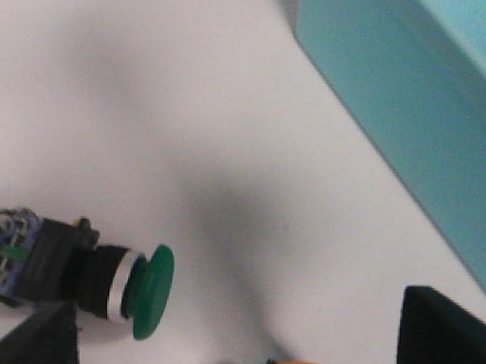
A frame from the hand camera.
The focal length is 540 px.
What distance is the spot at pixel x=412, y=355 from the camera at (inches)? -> 4.1
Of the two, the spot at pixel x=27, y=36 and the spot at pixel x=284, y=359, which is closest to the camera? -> spot at pixel x=284, y=359
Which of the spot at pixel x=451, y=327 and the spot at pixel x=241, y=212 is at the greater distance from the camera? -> spot at pixel x=241, y=212
